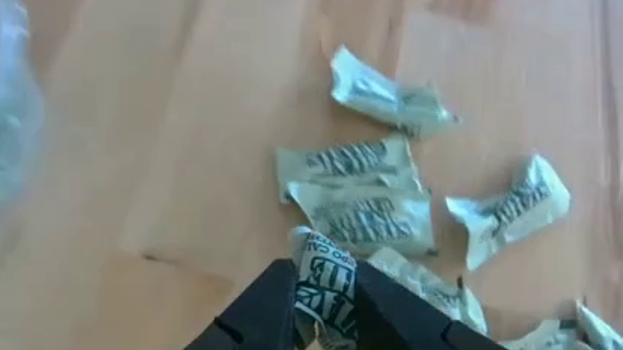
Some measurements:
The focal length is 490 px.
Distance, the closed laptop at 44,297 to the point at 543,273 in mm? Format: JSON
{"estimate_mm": null}
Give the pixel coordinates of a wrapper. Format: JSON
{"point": [322, 260]}
